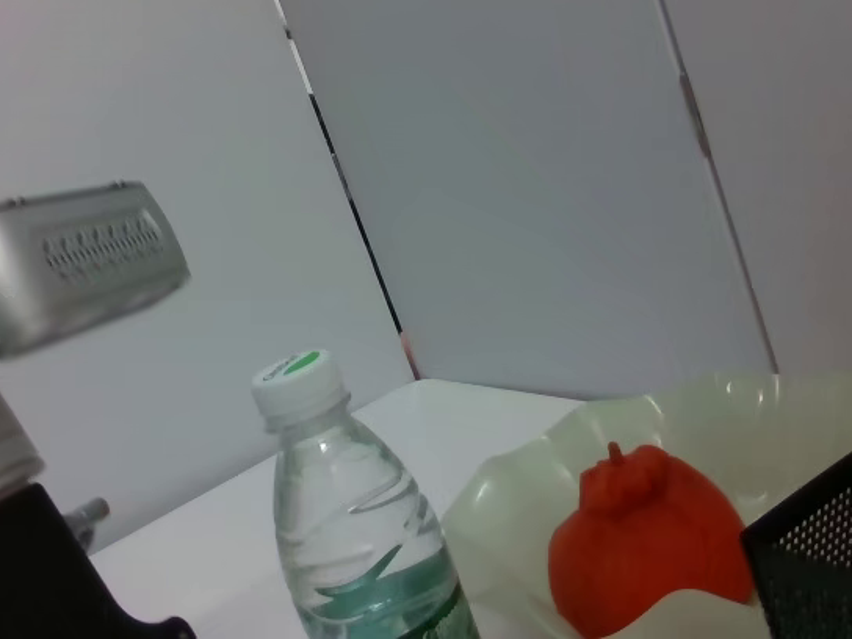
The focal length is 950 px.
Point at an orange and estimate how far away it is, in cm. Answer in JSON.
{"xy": [641, 530], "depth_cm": 40.4}
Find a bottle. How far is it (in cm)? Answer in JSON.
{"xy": [351, 514], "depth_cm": 33.2}
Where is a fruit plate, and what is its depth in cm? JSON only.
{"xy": [727, 412], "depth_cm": 50.1}
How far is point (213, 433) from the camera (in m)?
0.840
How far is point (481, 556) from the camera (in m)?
0.462
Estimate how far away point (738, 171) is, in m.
0.519
